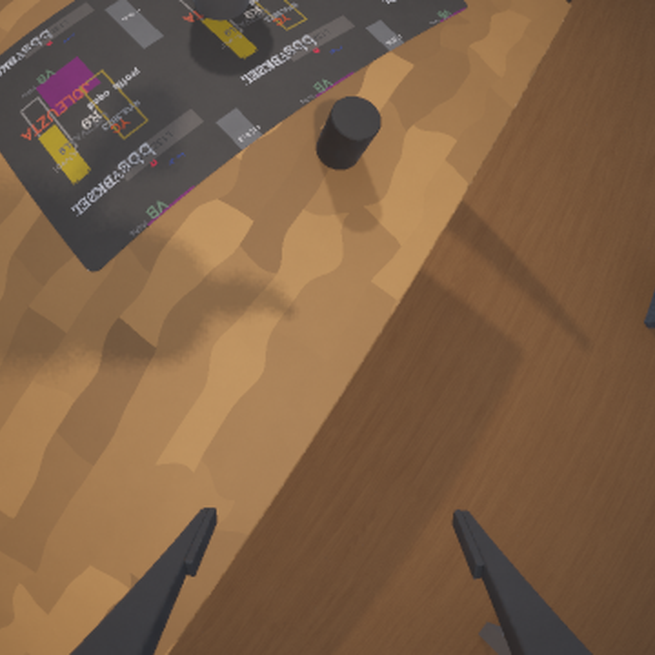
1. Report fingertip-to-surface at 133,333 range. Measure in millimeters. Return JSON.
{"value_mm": 290}
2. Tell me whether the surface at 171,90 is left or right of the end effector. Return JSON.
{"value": "left"}
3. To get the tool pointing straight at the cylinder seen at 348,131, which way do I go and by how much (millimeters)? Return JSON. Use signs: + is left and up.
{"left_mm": -9, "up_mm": 168}
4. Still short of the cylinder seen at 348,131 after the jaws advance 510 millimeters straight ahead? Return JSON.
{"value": false}
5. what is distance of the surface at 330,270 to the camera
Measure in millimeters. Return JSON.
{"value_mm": 397}
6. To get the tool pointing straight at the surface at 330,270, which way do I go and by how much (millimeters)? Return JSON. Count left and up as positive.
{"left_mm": 6, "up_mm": 56}
